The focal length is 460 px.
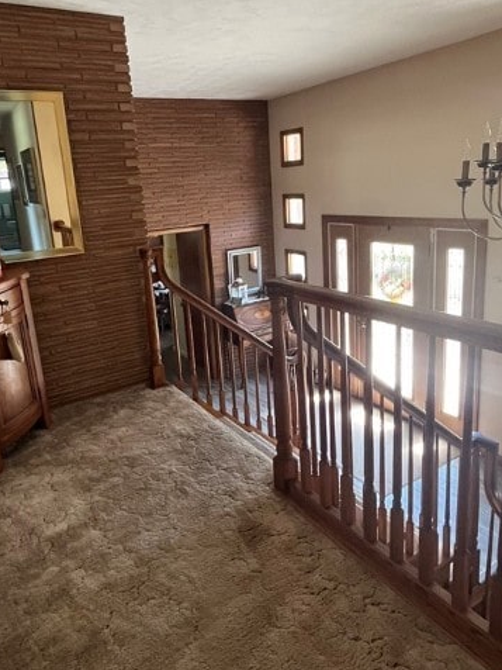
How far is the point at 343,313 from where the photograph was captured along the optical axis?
1645mm

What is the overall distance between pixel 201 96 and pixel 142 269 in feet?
12.2

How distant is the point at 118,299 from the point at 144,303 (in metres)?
0.19

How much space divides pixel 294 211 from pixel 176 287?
3849mm

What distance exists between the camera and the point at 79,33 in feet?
9.11

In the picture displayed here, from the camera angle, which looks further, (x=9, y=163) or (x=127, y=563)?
(x=9, y=163)

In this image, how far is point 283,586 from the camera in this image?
1.73 meters

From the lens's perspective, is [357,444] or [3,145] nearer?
[3,145]

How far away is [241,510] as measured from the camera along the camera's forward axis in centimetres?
212

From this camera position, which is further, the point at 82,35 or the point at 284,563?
the point at 82,35

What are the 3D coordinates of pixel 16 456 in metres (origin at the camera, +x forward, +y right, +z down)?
(2.66, -1.35, 0.69)

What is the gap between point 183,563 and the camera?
1.86 metres

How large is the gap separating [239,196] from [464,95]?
3.27 metres

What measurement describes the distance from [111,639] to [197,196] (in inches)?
220

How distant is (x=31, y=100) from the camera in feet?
8.93

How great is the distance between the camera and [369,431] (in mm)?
1718

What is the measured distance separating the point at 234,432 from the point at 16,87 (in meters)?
2.47

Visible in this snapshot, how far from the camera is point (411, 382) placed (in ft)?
17.5

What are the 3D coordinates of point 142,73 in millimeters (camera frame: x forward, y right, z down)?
(4487, -1107, -2675)

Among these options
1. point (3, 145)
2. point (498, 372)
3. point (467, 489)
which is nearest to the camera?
point (467, 489)

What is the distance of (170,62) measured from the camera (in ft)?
13.6

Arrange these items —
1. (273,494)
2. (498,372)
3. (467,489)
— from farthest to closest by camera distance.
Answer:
(498,372) → (273,494) → (467,489)

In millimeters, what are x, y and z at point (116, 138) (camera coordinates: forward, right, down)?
(3047, -929, -1357)
